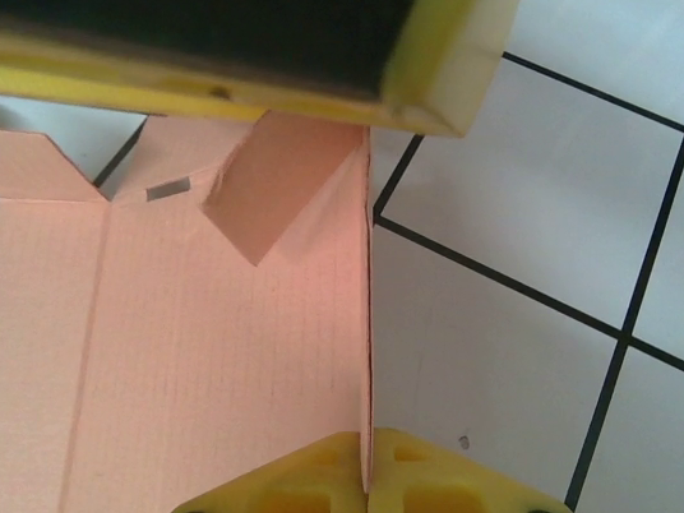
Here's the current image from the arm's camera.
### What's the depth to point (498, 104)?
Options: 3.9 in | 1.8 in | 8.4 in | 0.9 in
8.4 in

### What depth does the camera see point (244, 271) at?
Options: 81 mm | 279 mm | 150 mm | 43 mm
150 mm

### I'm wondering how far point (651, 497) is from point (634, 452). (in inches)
0.5 in

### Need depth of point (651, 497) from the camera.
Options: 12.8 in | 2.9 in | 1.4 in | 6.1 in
6.1 in

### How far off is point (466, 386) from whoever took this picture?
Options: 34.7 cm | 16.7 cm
16.7 cm

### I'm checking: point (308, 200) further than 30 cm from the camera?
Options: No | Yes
No

